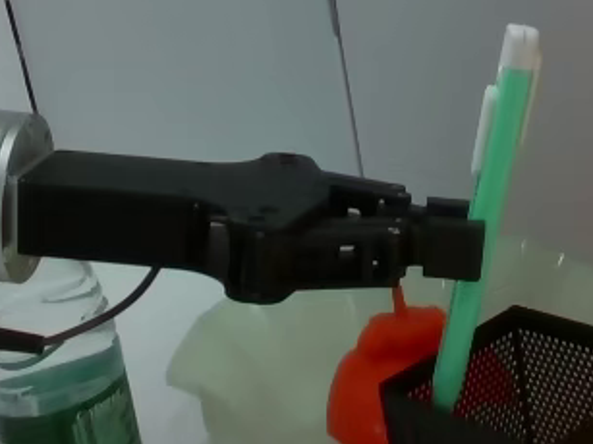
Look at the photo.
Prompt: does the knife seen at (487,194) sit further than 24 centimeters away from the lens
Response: Yes.

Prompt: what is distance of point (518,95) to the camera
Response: 38.8 centimeters.

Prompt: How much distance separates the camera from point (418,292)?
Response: 64.7 centimeters.

